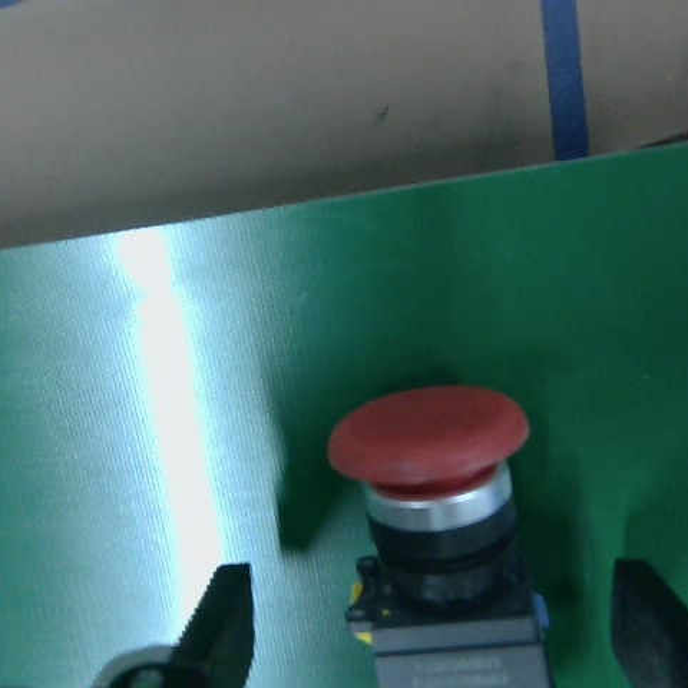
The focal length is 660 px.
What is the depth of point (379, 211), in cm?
14.1
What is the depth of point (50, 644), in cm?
16.8
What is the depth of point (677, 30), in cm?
19.4
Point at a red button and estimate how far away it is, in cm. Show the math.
Location: (429, 443)
Edge pixels: (331, 462), (528, 423)
Span in pixels = sqrt((528 - 331)^2 + (462 - 423)^2) = 201 px
Actual span ≈ 4.0 cm
Depth = focal length * actual span / span in pixels = 660 * 4.0 / 201 = 13.1 cm
